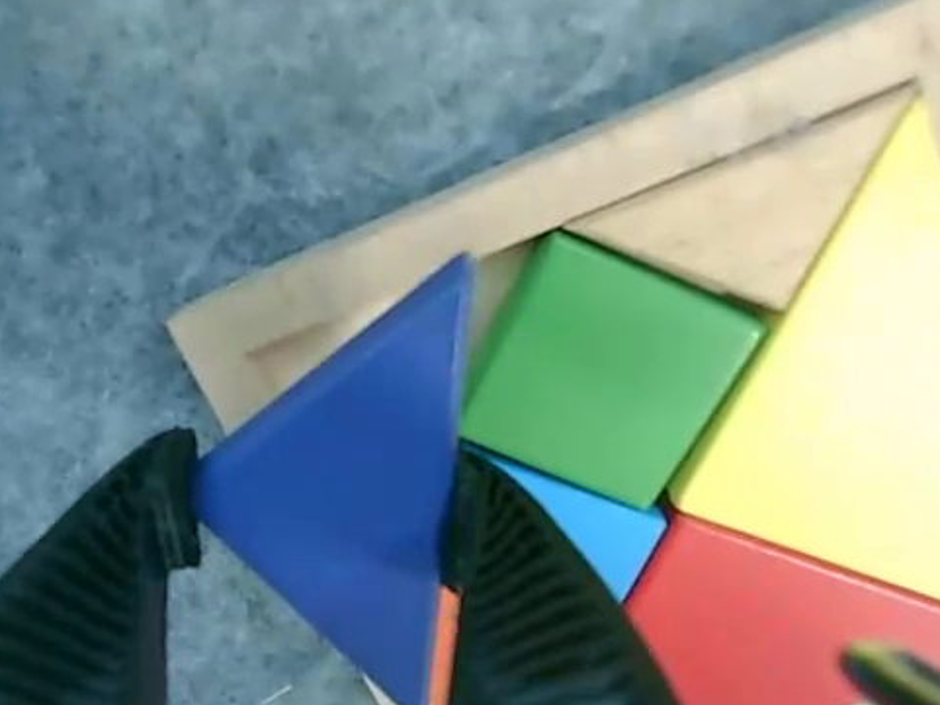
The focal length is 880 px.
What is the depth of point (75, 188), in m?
0.140
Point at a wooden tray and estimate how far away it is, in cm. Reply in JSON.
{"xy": [321, 307], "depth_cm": 13.6}
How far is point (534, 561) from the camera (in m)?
0.099
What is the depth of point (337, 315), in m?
0.136
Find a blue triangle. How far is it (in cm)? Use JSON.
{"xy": [350, 469], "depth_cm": 11.1}
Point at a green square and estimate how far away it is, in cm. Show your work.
Location: (604, 366)
Endpoints: (494, 326), (709, 420)
Size in pixels = √((709 - 494)² + (420 - 326)²) = 235 px
Actual size ≈ 3.6 cm
Depth = focal length · actual size / size in pixels = 880 · 3.6 / 235 = 13.5 cm
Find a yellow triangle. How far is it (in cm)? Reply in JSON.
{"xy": [849, 403], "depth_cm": 13.3}
